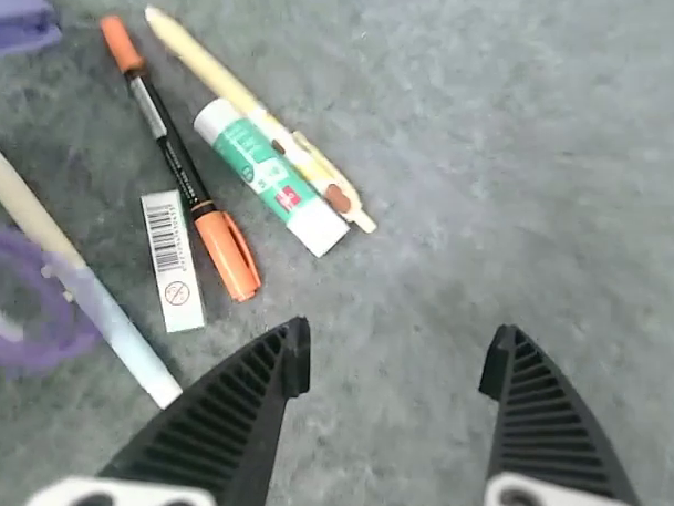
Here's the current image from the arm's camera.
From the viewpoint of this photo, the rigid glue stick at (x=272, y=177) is 0.216 meters away.
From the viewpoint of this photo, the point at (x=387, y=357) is 0.228 meters away.
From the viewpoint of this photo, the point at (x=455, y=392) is 0.229 meters away.
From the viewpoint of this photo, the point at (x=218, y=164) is 0.232 meters away.
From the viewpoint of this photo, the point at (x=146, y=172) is 0.228 meters away.
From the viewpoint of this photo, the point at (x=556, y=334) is 0.237 meters away.
